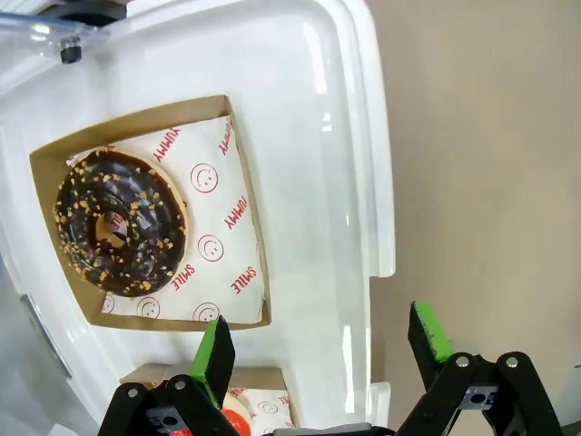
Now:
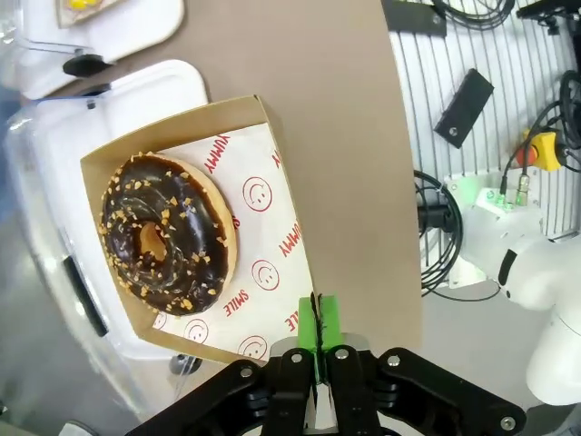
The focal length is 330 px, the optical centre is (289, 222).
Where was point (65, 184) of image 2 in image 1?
[25, 218]
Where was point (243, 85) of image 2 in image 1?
[444, 55]
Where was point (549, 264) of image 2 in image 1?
out of view
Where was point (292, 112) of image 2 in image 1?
[520, 132]
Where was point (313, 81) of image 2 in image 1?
[553, 82]
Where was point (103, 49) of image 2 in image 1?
out of view
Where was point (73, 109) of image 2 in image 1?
[38, 66]
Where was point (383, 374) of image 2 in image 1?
on the gripper
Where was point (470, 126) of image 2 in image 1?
out of view
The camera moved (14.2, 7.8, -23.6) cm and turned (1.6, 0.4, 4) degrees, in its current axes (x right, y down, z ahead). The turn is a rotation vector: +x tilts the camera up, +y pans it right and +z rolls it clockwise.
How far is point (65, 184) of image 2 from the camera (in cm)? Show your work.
In image 1: (25, 218)
Lens distortion: too large to triangulate
Depth by eye ≈ 44.4 cm
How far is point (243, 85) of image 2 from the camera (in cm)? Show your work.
In image 1: (444, 55)
Lens distortion: too large to triangulate
Depth by eye ≈ 40.1 cm
